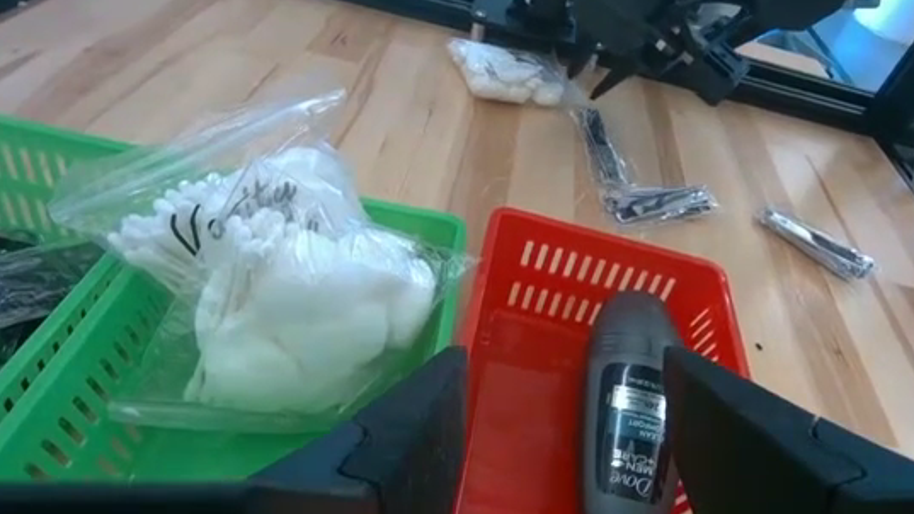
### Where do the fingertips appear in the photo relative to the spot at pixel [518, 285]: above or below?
In the photo, the fingertips are below the spot at pixel [518, 285].

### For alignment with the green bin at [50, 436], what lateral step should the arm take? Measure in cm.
Just about 14.7 cm left.

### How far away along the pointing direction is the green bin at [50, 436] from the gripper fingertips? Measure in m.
0.034 m or so.

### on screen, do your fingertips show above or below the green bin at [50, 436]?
In the camera image, the fingertips are above the green bin at [50, 436].

